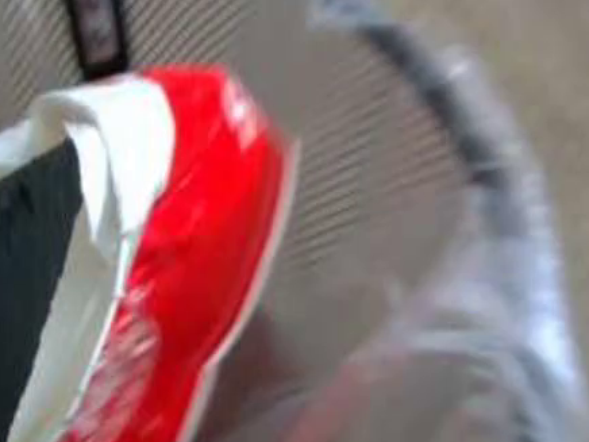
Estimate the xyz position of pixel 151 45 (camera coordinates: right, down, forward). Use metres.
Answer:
(-0.056, -0.053, 0.260)

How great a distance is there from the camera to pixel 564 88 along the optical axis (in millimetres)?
1083

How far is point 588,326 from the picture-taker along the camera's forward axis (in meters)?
0.83

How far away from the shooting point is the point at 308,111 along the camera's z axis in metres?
0.24

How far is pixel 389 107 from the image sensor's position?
215mm

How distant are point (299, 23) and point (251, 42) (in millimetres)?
21

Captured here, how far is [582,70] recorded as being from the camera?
3.730 feet

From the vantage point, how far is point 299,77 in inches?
9.39

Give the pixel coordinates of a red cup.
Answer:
(184,254)

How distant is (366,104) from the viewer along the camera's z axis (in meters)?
0.22

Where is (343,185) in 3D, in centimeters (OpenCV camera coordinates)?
(1.7, -1.0, 23.3)

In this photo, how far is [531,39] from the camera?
111.8 centimetres

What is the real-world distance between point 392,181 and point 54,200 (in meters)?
0.13
